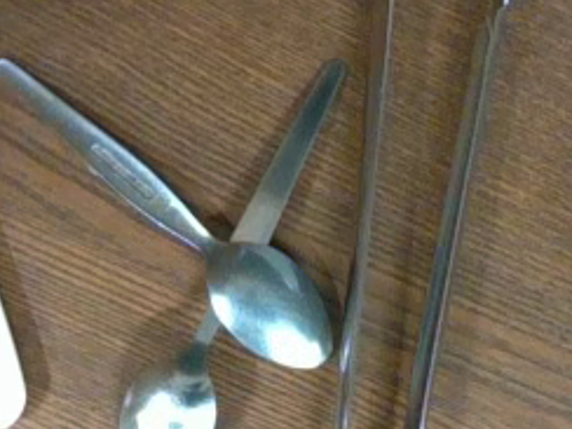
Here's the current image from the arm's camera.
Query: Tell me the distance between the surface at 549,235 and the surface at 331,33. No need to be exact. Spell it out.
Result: nine centimetres
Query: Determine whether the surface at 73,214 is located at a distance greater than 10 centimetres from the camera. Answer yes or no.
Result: yes
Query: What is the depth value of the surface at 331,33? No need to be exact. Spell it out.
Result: twenty-four centimetres
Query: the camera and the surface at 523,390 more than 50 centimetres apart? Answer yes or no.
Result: no
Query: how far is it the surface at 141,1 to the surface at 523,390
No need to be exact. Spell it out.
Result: seventeen centimetres
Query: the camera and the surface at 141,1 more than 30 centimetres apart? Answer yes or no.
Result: no
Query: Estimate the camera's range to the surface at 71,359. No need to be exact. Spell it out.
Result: twenty-three centimetres
